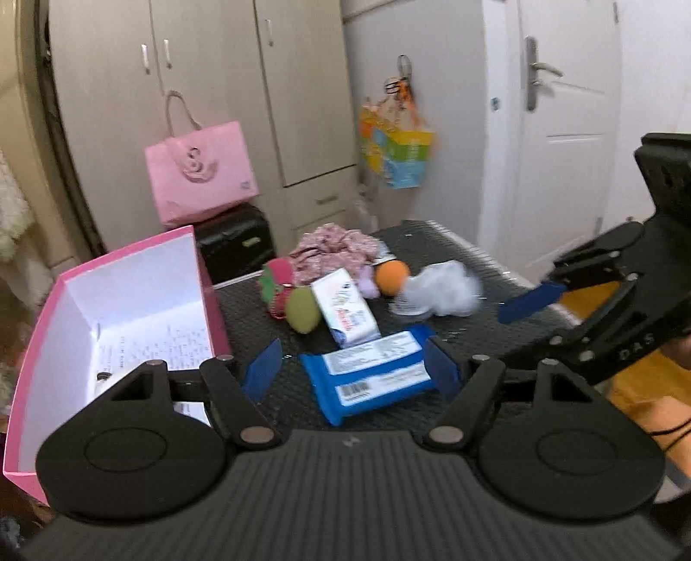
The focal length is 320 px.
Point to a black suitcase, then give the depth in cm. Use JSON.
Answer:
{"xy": [236, 246], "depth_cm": 91.9}

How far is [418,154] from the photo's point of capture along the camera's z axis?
0.909 meters

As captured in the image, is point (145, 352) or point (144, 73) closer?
point (145, 352)

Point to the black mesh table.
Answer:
(454,246)

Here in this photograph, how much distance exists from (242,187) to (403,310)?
2.506 feet

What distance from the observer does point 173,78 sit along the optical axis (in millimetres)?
771

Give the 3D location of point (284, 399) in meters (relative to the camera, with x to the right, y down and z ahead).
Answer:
(-0.060, 0.125, 0.280)

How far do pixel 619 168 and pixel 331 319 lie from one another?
158.4 cm

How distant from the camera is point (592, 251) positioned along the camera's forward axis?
0.188m

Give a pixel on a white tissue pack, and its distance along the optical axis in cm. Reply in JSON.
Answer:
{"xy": [346, 309], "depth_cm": 33.0}

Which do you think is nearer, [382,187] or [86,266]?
[86,266]

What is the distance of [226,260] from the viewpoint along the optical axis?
91.7 centimetres

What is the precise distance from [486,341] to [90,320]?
49.9 centimetres

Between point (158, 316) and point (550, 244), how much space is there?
128.8 cm

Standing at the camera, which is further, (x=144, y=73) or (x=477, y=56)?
(x=144, y=73)

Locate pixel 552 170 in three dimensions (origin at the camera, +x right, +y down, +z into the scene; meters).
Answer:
(0.680, -0.320, 0.894)

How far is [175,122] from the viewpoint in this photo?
84.2cm

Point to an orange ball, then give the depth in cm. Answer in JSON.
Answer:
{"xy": [391, 278], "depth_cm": 37.0}

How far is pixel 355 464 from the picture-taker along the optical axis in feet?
0.162

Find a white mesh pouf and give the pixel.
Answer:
(445, 289)

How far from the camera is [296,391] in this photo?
0.940 feet

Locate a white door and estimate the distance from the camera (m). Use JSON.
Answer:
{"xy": [562, 130], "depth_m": 0.829}

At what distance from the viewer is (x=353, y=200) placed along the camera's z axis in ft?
4.457
